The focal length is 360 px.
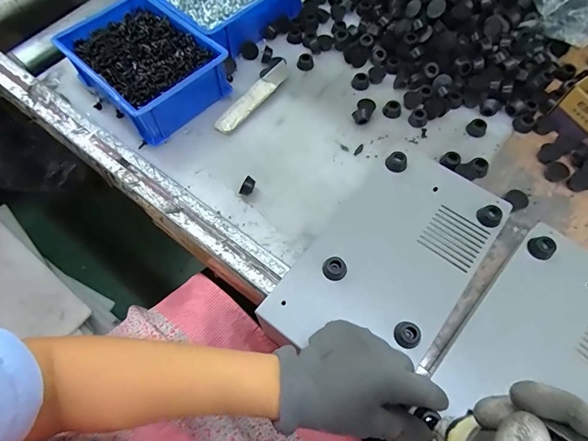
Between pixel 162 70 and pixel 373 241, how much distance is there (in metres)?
0.339

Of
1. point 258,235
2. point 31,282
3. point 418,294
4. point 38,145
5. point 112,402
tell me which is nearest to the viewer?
point 112,402

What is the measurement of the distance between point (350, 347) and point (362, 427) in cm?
5.9

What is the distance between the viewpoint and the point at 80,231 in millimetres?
1341

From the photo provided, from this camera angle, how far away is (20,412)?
0.228 meters

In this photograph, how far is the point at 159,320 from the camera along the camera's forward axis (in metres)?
0.451

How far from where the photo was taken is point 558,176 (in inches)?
17.37

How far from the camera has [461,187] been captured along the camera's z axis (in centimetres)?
42.4

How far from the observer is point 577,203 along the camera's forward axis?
0.429 m

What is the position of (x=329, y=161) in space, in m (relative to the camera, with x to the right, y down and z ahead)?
(0.045, -0.075, 0.459)

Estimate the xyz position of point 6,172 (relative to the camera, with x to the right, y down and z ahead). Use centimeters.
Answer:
(-89.0, -14.7, 110.6)

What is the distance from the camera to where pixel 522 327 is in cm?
35.3

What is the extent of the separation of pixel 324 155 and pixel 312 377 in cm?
27.8

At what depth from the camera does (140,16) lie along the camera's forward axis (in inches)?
19.92

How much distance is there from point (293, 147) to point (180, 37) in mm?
212

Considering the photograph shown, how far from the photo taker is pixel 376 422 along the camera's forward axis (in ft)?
0.903

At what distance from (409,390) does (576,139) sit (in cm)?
38.1

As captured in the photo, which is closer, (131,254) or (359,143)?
(359,143)

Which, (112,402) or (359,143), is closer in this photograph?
(112,402)

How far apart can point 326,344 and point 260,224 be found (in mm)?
173

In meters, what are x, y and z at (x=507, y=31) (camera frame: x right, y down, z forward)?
(0.291, -0.257, 0.504)

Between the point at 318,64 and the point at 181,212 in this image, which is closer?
the point at 181,212

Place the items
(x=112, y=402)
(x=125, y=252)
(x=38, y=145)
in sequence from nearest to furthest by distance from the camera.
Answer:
(x=112, y=402)
(x=38, y=145)
(x=125, y=252)
